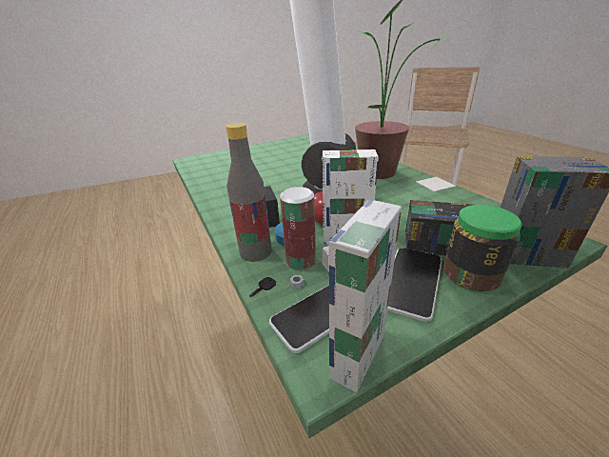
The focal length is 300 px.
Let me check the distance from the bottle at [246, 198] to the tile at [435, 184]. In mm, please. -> 531 millimeters
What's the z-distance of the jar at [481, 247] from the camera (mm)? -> 414 millimeters
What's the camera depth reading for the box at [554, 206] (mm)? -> 443 millimeters
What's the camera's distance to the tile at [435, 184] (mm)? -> 784 millimeters
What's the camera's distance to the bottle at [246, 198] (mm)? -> 478 millimeters
